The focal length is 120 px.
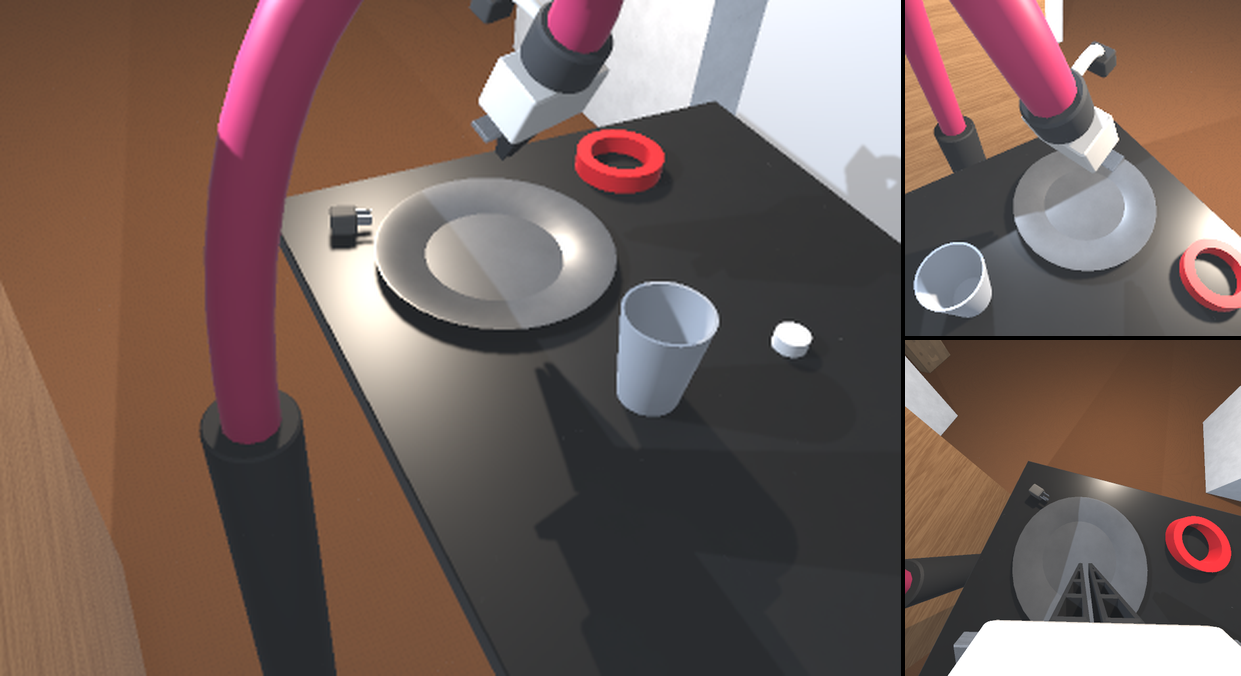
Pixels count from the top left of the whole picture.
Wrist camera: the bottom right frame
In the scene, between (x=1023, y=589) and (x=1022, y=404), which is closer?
(x=1023, y=589)

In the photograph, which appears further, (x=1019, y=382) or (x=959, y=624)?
(x=1019, y=382)

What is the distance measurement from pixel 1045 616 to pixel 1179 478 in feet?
4.39

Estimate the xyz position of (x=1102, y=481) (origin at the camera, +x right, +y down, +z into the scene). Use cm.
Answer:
(7.6, -6.8, 31.1)

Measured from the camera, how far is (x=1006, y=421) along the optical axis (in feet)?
4.11

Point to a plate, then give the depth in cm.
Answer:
(1073, 544), 25.9 cm

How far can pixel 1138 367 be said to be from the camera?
1.54 meters

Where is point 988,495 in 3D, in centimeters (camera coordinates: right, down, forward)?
(-43.4, -6.6, 61.0)

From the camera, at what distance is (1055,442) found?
1.16 m

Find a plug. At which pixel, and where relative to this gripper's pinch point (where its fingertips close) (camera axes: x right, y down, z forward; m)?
(1038, 492), offset (-0.092, -0.099, 0.146)

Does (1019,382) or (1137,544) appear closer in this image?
(1137,544)

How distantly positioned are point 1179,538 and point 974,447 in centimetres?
161.2

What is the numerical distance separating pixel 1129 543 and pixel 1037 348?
2.83 metres

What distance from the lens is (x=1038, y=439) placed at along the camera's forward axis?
1.17 meters

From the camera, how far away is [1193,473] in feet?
3.42

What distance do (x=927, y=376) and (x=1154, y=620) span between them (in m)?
3.02

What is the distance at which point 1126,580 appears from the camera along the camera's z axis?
0.23 meters

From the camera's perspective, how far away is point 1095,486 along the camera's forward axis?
30.7 centimetres

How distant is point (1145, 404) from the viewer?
1317mm
